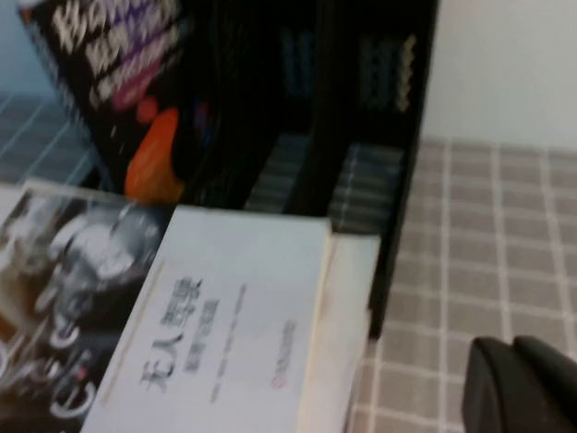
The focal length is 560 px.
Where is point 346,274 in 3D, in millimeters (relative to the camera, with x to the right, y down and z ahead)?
(36, 36, 346)

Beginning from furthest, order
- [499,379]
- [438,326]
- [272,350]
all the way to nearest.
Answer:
[438,326] > [272,350] > [499,379]

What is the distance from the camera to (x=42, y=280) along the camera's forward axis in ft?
1.177

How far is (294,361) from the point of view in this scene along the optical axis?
1.024ft

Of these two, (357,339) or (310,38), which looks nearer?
(357,339)

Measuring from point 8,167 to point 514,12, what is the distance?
54.2 cm

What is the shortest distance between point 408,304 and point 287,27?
293 millimetres

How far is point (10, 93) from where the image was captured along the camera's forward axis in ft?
2.343

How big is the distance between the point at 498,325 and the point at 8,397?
0.361 m

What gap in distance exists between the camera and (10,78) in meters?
0.694

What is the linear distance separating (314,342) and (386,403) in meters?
0.130

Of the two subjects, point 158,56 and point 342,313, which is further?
point 158,56

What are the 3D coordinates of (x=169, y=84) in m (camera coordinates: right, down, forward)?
(-0.106, -0.117, 0.502)

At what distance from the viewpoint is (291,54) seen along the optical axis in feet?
1.906

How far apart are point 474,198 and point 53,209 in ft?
1.288

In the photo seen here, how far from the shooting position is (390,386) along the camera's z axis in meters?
0.426

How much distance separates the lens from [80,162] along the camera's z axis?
0.629 m

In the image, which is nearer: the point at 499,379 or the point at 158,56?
the point at 499,379

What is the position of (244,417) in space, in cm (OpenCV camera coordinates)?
(-2.3, 10.5, 29.2)

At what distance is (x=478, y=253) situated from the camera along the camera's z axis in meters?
0.518

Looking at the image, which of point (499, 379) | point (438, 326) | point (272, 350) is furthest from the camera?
point (438, 326)

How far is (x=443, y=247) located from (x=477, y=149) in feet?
0.513

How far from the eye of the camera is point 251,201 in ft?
1.887
